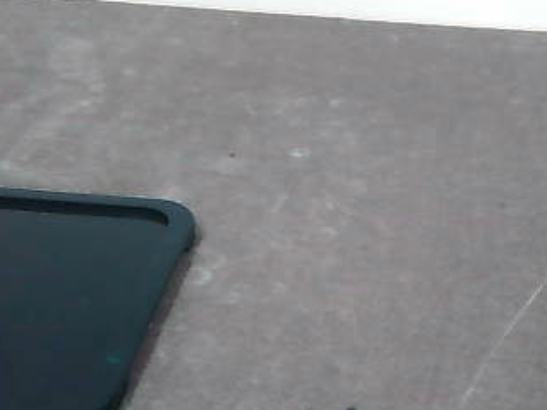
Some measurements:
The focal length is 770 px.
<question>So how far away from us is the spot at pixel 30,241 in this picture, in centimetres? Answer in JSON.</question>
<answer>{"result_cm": 38}</answer>
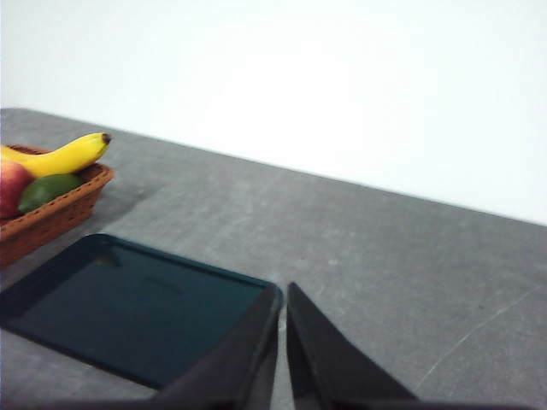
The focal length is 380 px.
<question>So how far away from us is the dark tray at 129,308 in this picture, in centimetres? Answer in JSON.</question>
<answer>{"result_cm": 40}</answer>
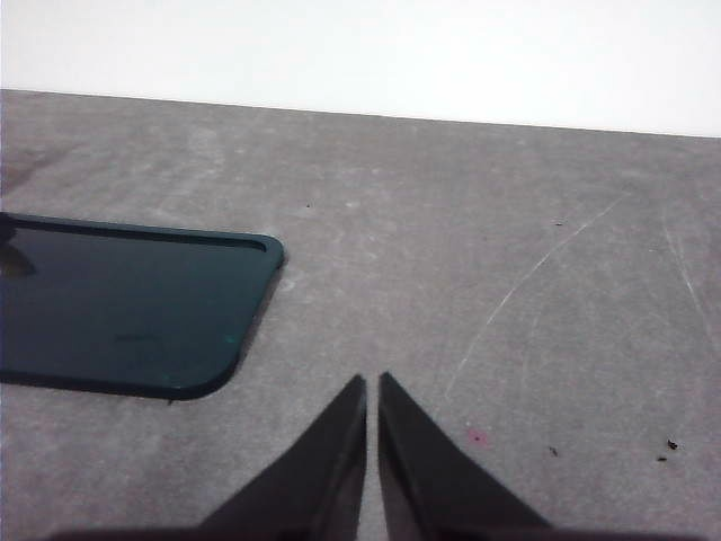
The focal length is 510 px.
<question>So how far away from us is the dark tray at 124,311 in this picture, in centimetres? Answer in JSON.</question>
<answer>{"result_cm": 32}</answer>
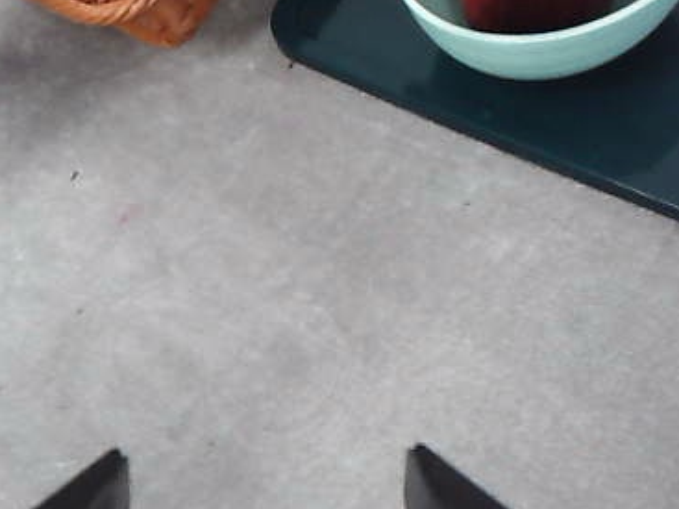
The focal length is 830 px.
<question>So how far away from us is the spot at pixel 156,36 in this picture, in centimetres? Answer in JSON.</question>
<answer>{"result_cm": 42}</answer>
